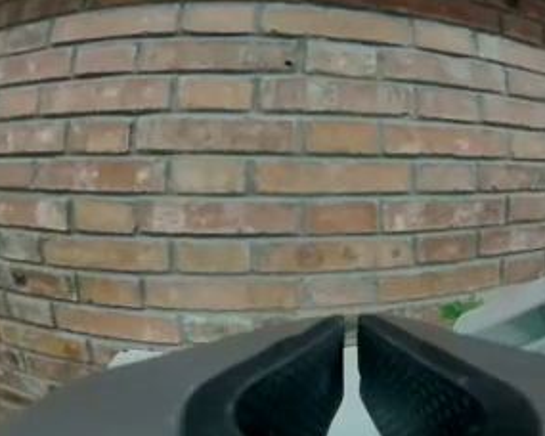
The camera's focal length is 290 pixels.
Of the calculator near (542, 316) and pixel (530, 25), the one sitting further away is pixel (530, 25).
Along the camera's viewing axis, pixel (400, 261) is 412 mm out.
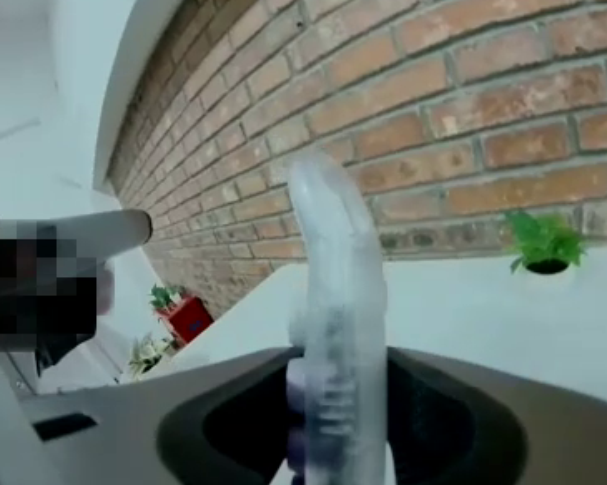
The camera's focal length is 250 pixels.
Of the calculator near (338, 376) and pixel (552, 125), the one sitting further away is pixel (552, 125).
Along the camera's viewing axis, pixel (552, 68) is 154 mm out.
